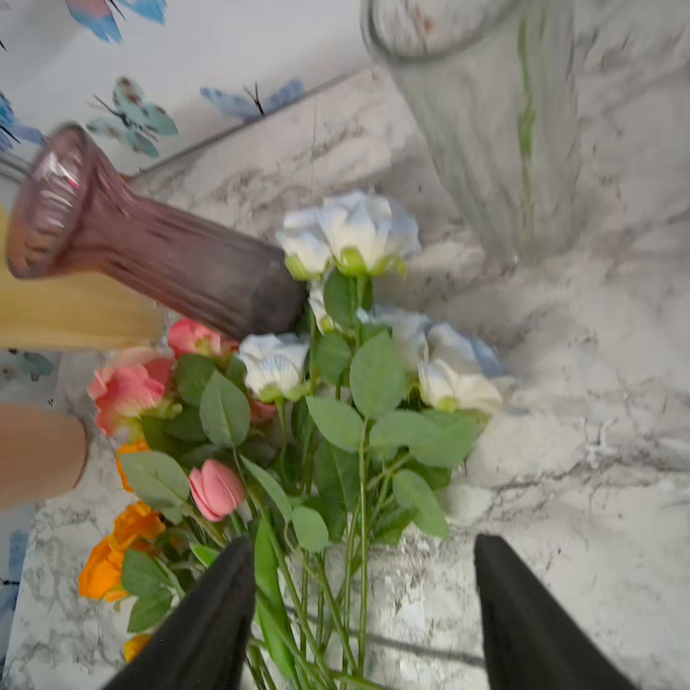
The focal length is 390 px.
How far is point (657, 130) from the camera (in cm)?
26.8
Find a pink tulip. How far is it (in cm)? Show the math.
Pixel: (215, 485)
Edge pixels: (201, 468), (231, 512)
Apparent size = sqrt((231 - 201)^2 + (512 - 468)^2) = 53 px
True size: about 4.0 cm
Distance = focal length * true size / apparent size = 390 * 4.0 / 53 = 29.4 cm
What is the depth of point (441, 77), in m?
0.147
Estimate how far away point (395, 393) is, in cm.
26.5
